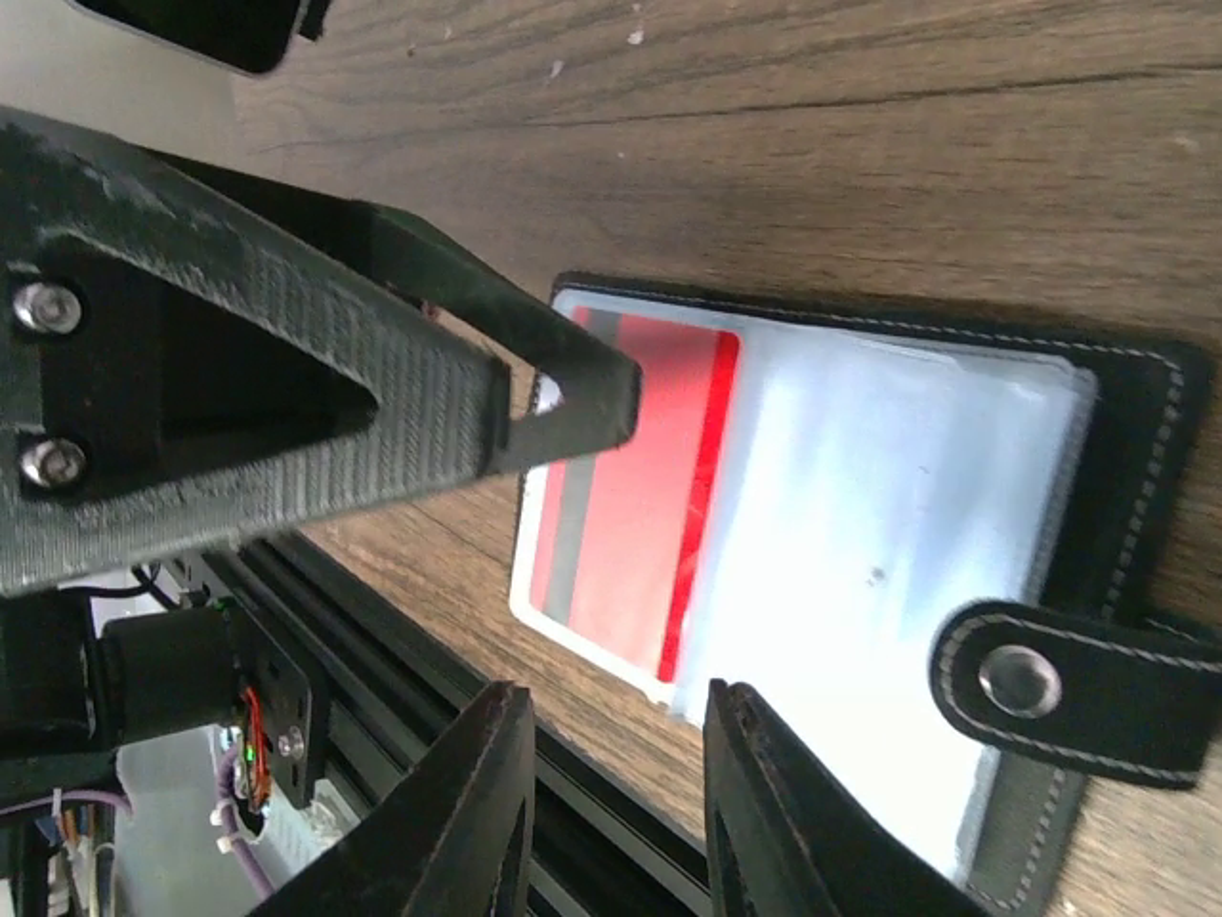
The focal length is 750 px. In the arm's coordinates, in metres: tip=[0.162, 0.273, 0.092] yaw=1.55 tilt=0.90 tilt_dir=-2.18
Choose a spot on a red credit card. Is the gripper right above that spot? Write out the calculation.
Red credit card: at (625, 511)
Spot straight below the gripper: (874, 644)
Error right in the image ≈ -0.066 m
Error up in the image ≈ 0.022 m
Image right, in the arm's axes = (cos(yaw), sin(yaw)) = (cos(1.55), sin(1.55)) = (0.021, 1.000)
Image up, in the arm's axes = (-sin(yaw), cos(yaw)) = (-1.000, 0.021)
Move = error right × image right + error up × image up = -0.066 × (0.021, 1.000) + 0.022 × (-1.000, 0.021) = (-0.023, -0.066) m
Target = tip + move = (0.162, 0.273) + (-0.023, -0.066) = (0.139, 0.207) m
Distance to move = √((-0.023)² + (-0.066)²) = 0.070 m
Lined up (within 0.02 m)? 0.070 ≥ 0.02, so no
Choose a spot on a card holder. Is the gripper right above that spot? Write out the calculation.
Card holder: at (1152, 381)
Spot straight below the gripper: (874, 644)
Error right in the image ≈ 0.043 m
Error up in the image ≈ 0.047 m
Image right, in the arm's axes = (cos(yaw), sin(yaw)) = (cos(1.55), sin(1.55)) = (0.021, 1.000)
Image up, in the arm's axes = (-sin(yaw), cos(yaw)) = (-1.000, 0.021)
Move = error right × image right + error up × image up = 0.043 × (0.021, 1.000) + 0.047 × (-1.000, 0.021) = (-0.046, 0.044) m
Target = tip + move = (0.162, 0.273) + (-0.046, 0.044) = (0.116, 0.317) m
Distance to move = √((-0.046)² + 0.044²) = 0.064 m
Lined up (within 0.02 m)? 0.064 ≥ 0.02, so no
